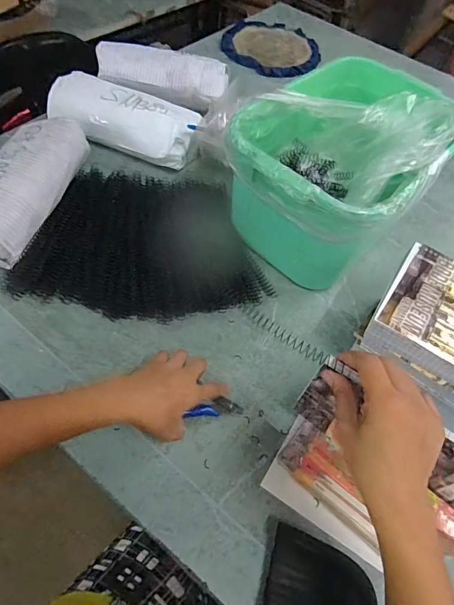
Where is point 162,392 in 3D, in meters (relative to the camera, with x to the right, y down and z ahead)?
(-0.066, 0.092, 0.401)

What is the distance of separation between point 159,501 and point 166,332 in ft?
0.69

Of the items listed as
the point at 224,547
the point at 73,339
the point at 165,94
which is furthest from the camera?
the point at 165,94

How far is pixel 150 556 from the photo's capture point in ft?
1.69

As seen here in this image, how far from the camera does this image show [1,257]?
1.767 feet

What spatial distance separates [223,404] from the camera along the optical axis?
48.9 cm

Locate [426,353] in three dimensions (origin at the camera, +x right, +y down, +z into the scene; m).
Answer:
(0.224, 0.057, 0.435)

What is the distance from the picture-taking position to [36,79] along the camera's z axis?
3.858 feet

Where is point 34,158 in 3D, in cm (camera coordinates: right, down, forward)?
(-29.1, -21.7, 58.7)

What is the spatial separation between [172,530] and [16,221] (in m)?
0.44

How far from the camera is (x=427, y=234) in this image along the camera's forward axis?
685 millimetres

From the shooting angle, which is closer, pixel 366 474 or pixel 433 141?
pixel 366 474

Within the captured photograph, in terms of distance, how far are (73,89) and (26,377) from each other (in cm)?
53.7

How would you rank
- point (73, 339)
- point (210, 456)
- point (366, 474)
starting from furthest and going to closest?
point (73, 339) > point (210, 456) > point (366, 474)

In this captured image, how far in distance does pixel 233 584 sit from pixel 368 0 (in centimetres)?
248.8

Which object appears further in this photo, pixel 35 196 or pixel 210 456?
pixel 35 196

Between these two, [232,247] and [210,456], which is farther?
[232,247]

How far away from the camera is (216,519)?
425 millimetres

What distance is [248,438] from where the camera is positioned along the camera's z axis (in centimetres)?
47.4

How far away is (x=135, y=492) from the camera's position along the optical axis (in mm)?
428

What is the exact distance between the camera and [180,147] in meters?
0.67

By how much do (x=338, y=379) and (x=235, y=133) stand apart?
0.34 meters
